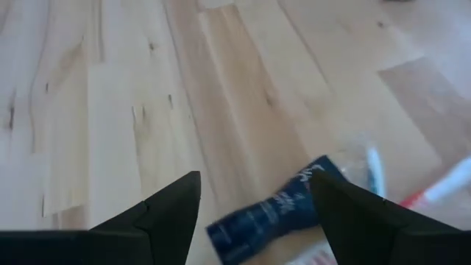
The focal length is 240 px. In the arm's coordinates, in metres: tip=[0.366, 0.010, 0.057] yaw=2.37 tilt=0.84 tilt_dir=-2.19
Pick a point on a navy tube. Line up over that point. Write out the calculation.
Navy tube: pixel (274, 216)
Spot straight below the gripper: (265, 197)
Offset right in the picture ≈ 0.005 m
Offset up in the picture ≈ -0.012 m
Picture right, in the arm's axes = (cos(yaw), sin(yaw)) = (cos(2.37), sin(2.37)) = (-0.717, 0.697)
Picture up, in the arm's axes = (-sin(yaw), cos(yaw)) = (-0.697, -0.717)
Move = offset right × picture right + offset up × picture up = 0.005 × (-0.717, 0.697) + (-0.012) × (-0.697, -0.717) = (0.005, 0.012) m
Target = tip + move = (0.366, 0.010) + (0.005, 0.012) = (0.371, 0.022) m
Length of the move = √(0.005² + 0.012²) = 0.013 m
Already lined up (within 0.02 m)? 0.013 < 0.02, so yes
